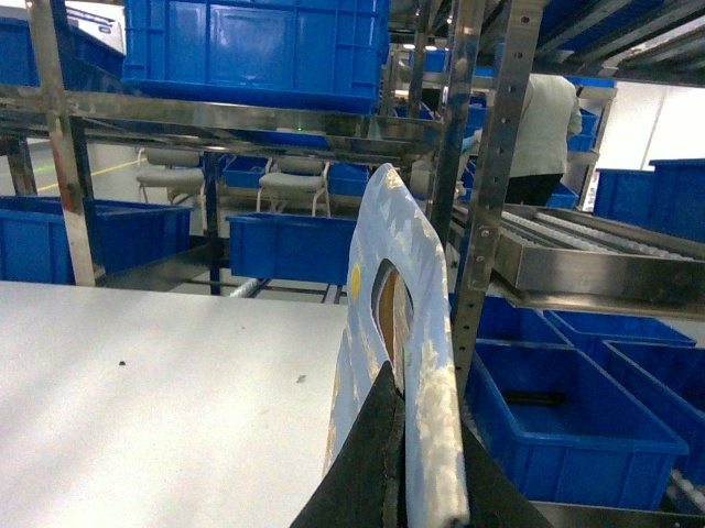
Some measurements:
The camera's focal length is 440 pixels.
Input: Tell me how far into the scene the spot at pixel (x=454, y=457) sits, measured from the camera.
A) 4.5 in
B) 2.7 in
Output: B) 2.7 in
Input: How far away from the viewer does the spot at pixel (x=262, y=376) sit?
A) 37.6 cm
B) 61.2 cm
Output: B) 61.2 cm
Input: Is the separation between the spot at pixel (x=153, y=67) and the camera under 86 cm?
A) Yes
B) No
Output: A) Yes
